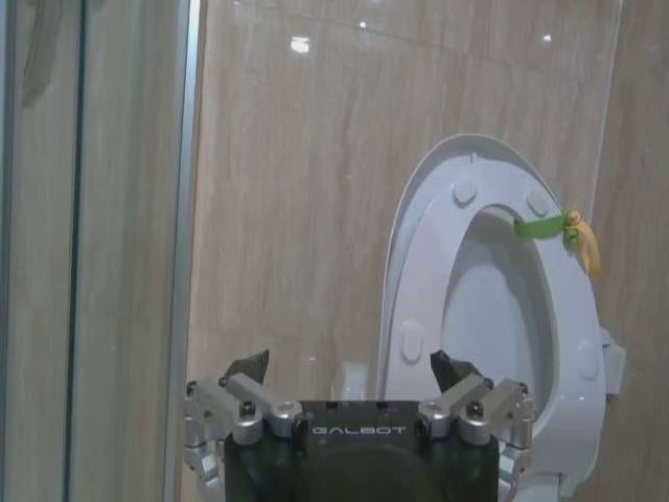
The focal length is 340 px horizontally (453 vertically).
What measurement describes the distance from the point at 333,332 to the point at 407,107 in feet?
1.595

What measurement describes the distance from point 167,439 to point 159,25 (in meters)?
0.688

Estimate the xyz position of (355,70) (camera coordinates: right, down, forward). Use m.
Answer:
(0.048, -0.354, 0.867)

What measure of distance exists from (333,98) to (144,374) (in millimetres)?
651

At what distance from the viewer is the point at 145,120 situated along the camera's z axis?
71.4 centimetres

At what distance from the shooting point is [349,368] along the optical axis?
0.785 metres

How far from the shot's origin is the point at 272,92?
853 mm

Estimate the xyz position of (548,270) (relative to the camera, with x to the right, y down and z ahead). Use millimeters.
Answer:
(357, 19, 569)

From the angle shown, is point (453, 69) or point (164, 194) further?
point (453, 69)

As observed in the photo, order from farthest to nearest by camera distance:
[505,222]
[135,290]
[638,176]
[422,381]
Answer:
[638,176]
[135,290]
[505,222]
[422,381]

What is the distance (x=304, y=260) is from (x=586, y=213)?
2.694ft

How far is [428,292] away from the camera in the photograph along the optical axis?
546 mm

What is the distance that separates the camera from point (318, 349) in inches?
35.56

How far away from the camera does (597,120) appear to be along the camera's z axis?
0.958 meters

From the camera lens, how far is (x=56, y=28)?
2.402 ft

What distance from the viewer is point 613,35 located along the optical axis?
93.9 cm

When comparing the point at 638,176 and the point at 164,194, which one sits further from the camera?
the point at 638,176

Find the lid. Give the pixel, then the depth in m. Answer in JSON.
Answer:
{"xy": [491, 302], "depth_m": 0.642}
